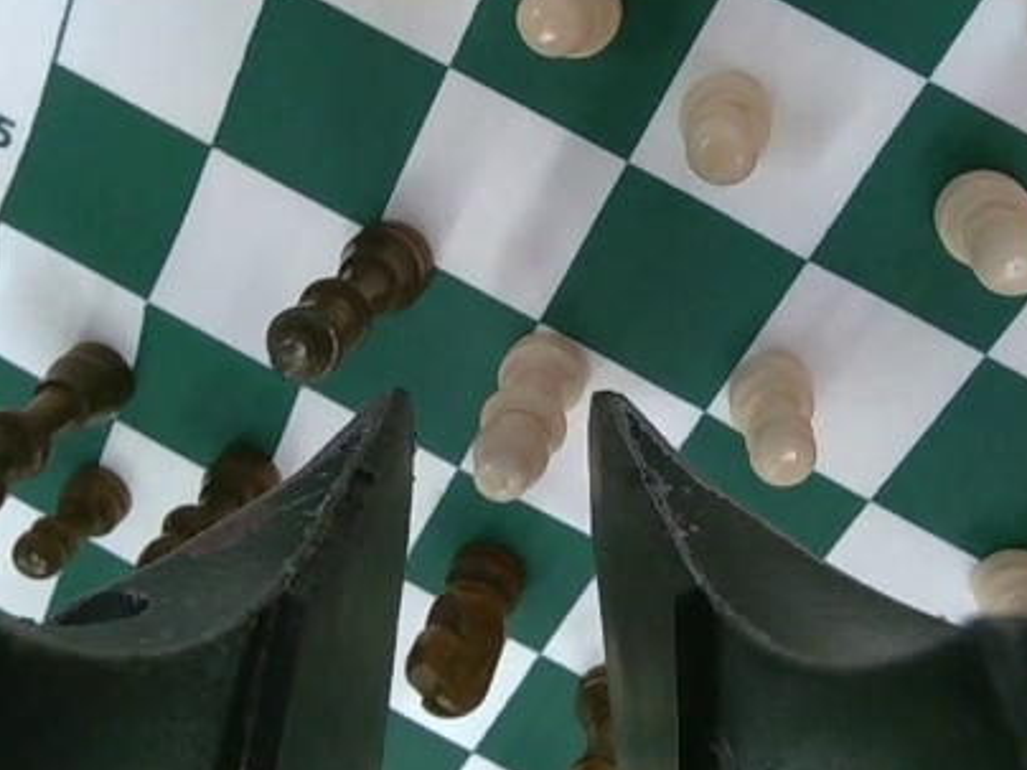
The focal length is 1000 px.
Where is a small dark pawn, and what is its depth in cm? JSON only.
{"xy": [95, 499], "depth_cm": 22.8}
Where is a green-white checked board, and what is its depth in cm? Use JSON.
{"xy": [184, 115], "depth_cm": 19.8}
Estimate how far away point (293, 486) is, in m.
0.103
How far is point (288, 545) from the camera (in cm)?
8.7
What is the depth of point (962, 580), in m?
0.197
